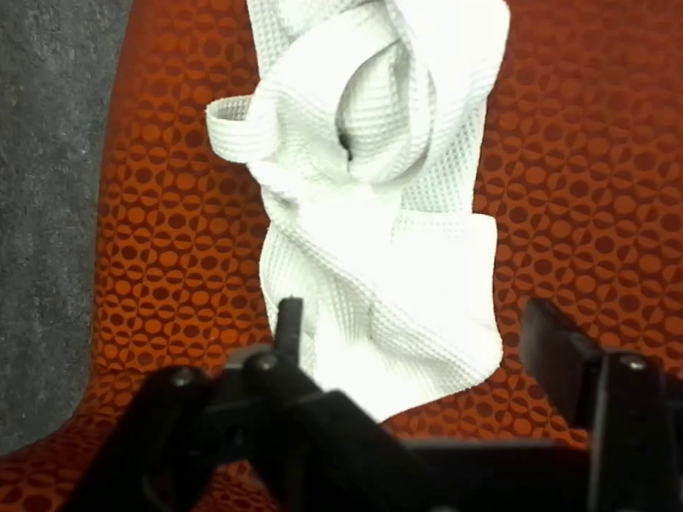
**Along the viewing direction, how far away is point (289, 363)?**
The depth is 120 millimeters.

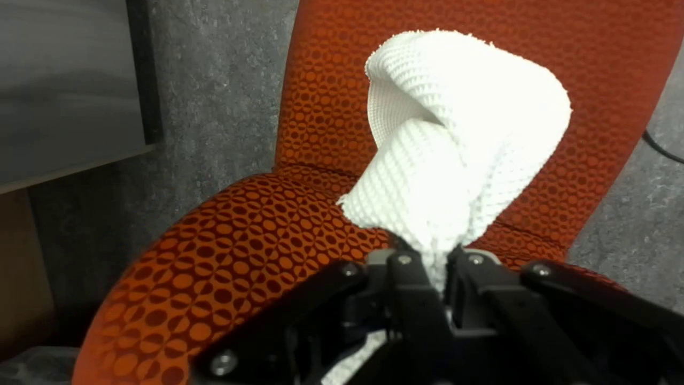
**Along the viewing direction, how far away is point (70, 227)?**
The depth is 1363 millimeters.

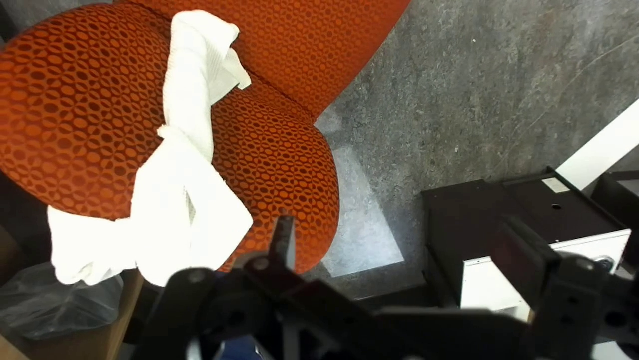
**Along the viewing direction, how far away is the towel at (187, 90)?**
The depth is 497 millimeters.

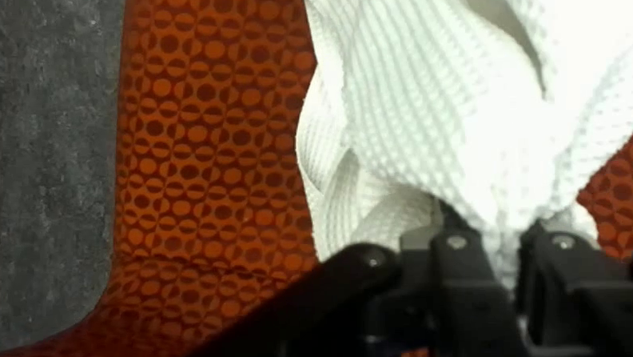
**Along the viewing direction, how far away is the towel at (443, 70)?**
The depth is 155 millimeters.

